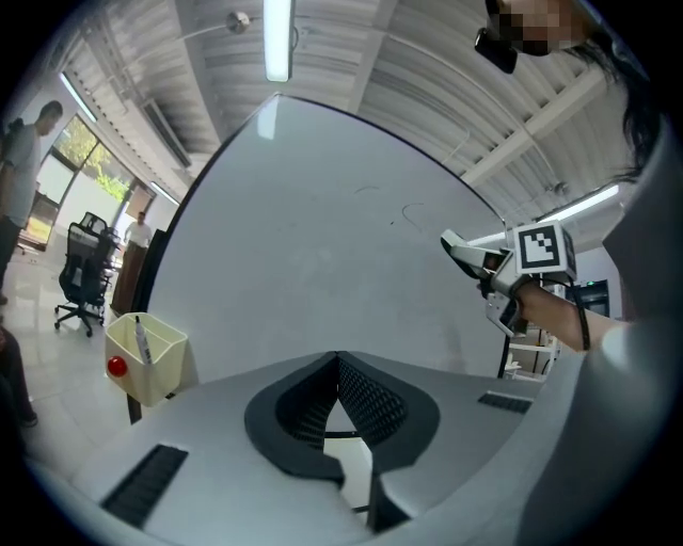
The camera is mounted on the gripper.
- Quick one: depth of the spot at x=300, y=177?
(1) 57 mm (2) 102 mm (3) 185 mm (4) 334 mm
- (4)
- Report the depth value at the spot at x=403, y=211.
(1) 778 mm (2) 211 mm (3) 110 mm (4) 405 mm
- (4)
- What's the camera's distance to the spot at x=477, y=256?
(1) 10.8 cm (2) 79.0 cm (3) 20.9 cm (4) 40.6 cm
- (3)
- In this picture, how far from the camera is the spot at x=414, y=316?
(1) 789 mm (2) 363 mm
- (2)
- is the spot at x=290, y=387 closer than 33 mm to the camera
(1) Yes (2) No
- (2)
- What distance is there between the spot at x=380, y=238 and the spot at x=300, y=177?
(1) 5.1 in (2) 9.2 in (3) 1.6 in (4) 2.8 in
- (2)
